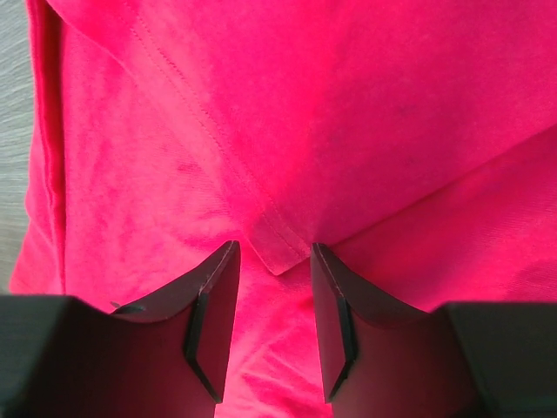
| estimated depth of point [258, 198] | 153 millimeters |
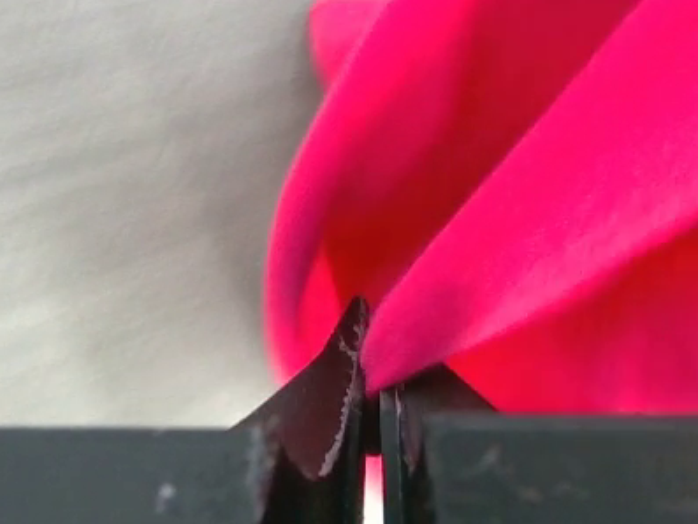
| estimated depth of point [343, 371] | 103 millimeters |
